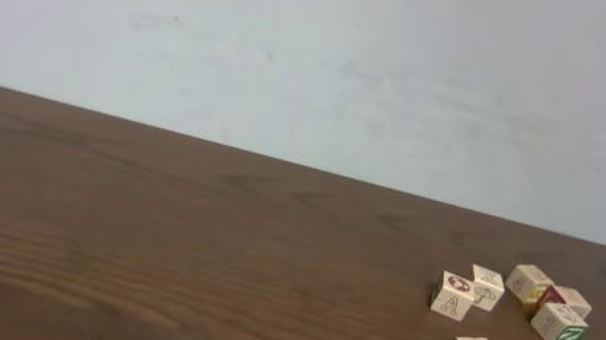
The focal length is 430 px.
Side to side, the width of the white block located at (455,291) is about 1.3 inches.
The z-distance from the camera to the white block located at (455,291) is 15.5 inches.
